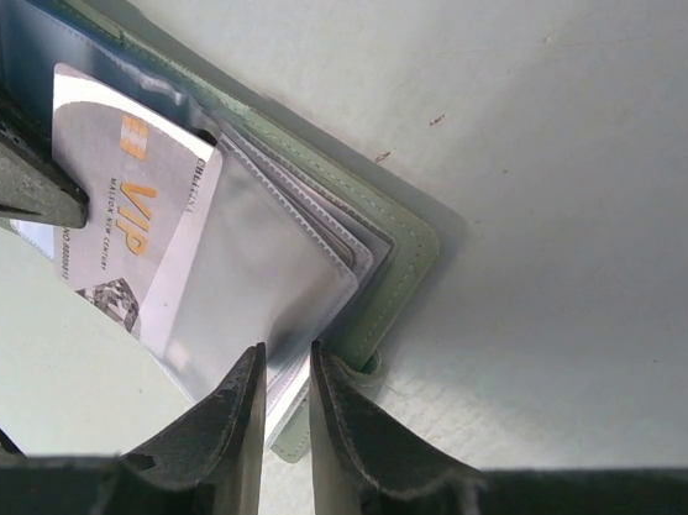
Operator: From the tips of the fingers, how far forward along the approach axis is the card holder near column 46, row 31, in inches? Format: JSON
Robot: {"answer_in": 3.0}
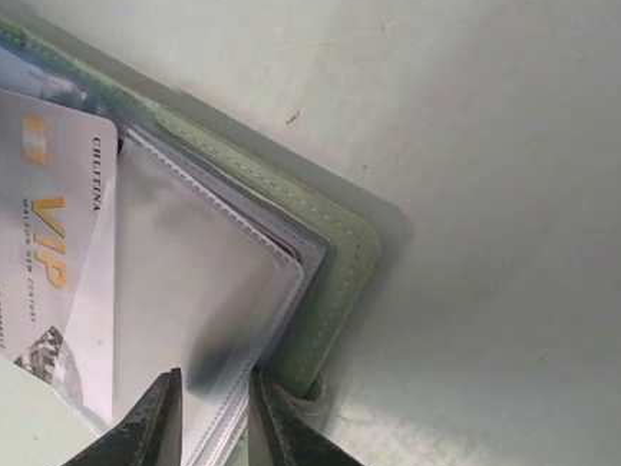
Operator: From the tips of the fingers, how far forward along the approach axis is the silvery-grey credit card near column 43, row 145, in inches? Format: JSON
Robot: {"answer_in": 1.9}
